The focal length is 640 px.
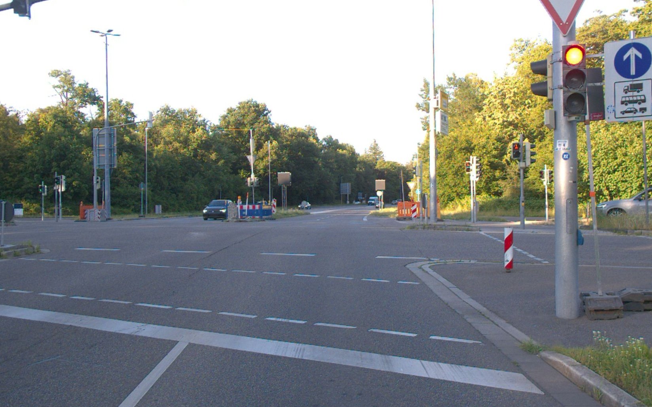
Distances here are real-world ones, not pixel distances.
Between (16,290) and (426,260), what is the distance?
8245 millimetres

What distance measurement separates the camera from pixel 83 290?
1031 cm

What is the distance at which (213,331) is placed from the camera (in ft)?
23.7

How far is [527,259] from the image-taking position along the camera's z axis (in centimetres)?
1402

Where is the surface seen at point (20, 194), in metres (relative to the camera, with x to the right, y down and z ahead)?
(-32.02, -0.94, 67.68)

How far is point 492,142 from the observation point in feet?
208

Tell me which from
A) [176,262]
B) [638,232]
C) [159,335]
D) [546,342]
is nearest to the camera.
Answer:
[546,342]

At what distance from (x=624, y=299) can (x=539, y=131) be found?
55286 mm

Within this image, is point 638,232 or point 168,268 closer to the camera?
point 168,268

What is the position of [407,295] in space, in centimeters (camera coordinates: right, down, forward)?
(123, 133, 956)

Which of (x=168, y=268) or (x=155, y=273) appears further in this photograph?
(x=168, y=268)

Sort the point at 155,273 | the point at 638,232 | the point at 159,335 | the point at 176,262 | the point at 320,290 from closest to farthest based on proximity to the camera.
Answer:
the point at 159,335
the point at 320,290
the point at 155,273
the point at 176,262
the point at 638,232

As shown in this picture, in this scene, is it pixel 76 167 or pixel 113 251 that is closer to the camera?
pixel 113 251

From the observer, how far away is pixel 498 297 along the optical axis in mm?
9240

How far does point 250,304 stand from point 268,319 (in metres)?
1.16

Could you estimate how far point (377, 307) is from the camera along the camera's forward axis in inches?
337

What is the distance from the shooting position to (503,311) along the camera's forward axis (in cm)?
833

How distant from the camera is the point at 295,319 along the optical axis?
7.84 meters

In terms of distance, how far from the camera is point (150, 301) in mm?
9155

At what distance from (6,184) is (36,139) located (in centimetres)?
1061

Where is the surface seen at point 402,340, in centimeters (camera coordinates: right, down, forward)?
(80, 137, 668)

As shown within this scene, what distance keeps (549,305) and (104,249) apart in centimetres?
1375

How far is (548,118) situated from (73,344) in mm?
5978
